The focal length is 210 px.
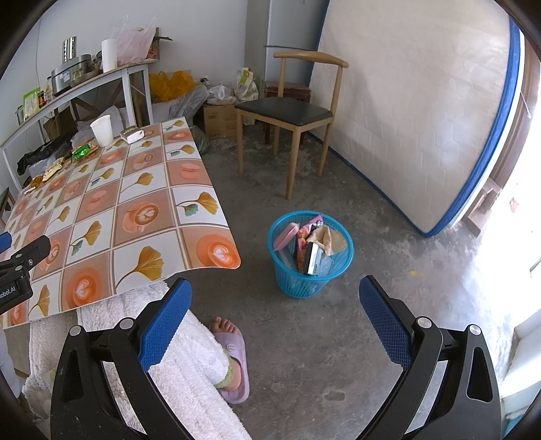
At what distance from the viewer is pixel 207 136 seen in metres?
1.451

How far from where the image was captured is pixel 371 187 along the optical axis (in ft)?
3.934

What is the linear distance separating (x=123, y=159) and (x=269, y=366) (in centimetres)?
68.7

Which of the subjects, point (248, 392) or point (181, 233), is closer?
point (181, 233)

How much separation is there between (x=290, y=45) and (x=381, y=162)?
1.254 m

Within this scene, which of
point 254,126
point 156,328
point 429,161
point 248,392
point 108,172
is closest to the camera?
point 156,328

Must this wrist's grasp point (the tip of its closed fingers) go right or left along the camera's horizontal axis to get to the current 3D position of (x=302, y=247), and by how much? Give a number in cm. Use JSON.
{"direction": "right", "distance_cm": 6.9}

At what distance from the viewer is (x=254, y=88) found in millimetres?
1508

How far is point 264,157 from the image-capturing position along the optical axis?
1.323 metres

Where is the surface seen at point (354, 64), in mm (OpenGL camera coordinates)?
(515, 1045, -1005)

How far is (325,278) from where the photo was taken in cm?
51.7

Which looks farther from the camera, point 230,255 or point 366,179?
point 366,179

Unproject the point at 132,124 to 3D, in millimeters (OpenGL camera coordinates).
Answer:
(-726, 495, -780)

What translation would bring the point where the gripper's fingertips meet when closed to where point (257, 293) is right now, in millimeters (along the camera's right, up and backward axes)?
(-64, -207, -561)

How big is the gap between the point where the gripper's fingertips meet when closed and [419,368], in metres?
0.099

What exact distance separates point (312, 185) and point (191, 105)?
100.1 centimetres

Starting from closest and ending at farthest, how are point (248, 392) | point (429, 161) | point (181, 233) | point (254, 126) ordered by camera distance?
point (181, 233) → point (248, 392) → point (429, 161) → point (254, 126)

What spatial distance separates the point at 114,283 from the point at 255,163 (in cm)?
117.5

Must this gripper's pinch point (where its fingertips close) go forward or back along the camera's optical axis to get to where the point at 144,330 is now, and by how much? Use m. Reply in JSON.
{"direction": "back", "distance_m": 0.069}

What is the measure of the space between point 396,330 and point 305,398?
611 millimetres

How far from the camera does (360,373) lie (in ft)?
1.635

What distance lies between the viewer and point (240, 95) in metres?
1.572

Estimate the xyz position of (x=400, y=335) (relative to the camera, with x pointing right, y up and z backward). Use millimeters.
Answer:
(49, -44, -62)

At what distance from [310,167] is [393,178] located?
524 mm

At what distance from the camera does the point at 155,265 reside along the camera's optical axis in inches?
7.91

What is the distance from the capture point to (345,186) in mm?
1178
